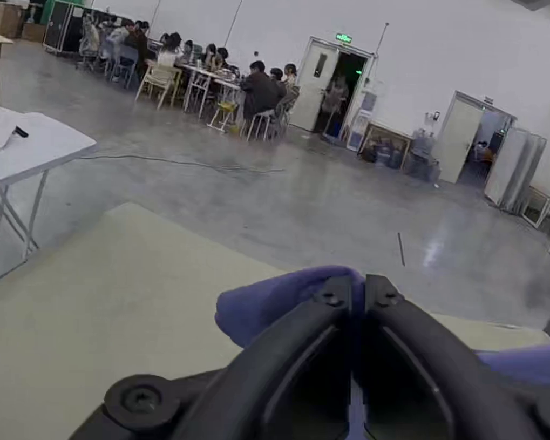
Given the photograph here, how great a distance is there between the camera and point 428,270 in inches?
99.26

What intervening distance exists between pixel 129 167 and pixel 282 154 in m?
2.484

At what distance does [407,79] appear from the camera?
578.1cm

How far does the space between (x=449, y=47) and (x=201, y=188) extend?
614.7 cm

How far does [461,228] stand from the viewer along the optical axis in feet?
12.495

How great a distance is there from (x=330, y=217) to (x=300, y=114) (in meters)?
4.483

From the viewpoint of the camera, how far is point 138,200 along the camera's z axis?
7.435 feet

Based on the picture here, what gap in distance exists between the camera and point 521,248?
3.538m

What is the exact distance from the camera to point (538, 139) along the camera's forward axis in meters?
4.458

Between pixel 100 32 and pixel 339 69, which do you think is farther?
pixel 339 69

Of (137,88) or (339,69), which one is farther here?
(339,69)

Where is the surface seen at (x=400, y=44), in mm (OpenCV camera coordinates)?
(2635, -3833, 5520)

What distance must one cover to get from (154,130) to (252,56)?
400.0 centimetres

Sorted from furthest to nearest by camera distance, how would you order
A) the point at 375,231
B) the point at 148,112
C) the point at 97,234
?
1. the point at 148,112
2. the point at 375,231
3. the point at 97,234

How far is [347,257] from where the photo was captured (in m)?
2.438

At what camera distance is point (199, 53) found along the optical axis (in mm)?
5980

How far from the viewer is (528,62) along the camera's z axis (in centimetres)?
468.6

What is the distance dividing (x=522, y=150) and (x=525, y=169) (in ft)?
1.375

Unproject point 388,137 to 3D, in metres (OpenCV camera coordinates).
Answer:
(2.386, -1.711, 5.979)

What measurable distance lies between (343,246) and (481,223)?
3.189 m

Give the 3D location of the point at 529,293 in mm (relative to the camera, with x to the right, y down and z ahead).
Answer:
(2472, 936, 2364)

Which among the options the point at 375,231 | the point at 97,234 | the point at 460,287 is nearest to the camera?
the point at 97,234

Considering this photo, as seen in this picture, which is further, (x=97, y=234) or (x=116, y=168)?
(x=116, y=168)
